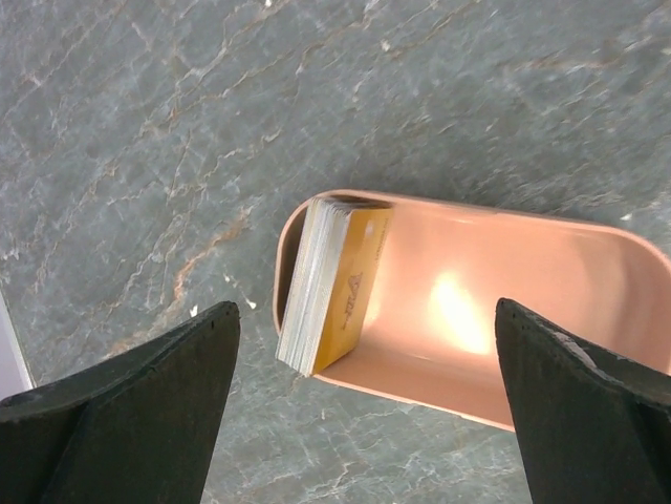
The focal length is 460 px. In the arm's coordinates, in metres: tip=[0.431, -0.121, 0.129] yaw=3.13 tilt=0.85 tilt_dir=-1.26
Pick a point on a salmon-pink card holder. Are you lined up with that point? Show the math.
Salmon-pink card holder: pixel (643, 275)
Where the gripper would land if lowered straight down: (433, 269)
Error right in the picture: about 0.101 m
Error up in the picture: about 0.002 m
Picture right, in the arm's axes = (cos(yaw), sin(yaw)) = (cos(3.13), sin(3.13)) = (-1.000, 0.012)
Picture up, in the arm's axes = (-sin(yaw), cos(yaw)) = (-0.012, -1.000)
Move = error right * picture right + error up * picture up = 0.101 * (-1.000, 0.012) + 0.002 * (-0.012, -1.000) = (-0.101, -0.001) m
Target = tip + move = (0.431, -0.121) + (-0.101, -0.001) = (0.330, -0.122) m
Distance to move = sqrt((-0.101)^2 + (-0.001)^2) = 0.101 m
Lined up (within 0.02 m)? 0.101 >= 0.02, so no
